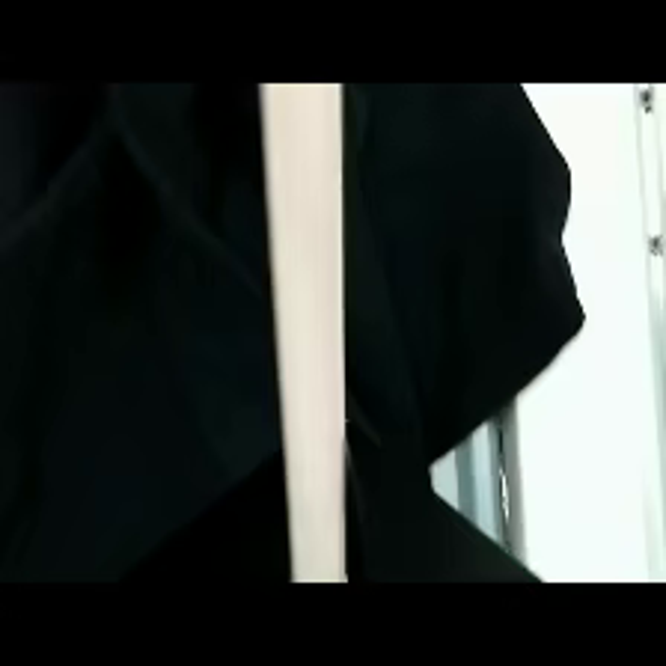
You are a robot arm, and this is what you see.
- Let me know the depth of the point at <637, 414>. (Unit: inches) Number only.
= 13.4
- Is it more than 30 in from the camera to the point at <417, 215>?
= no
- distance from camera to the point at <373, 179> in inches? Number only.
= 11.7
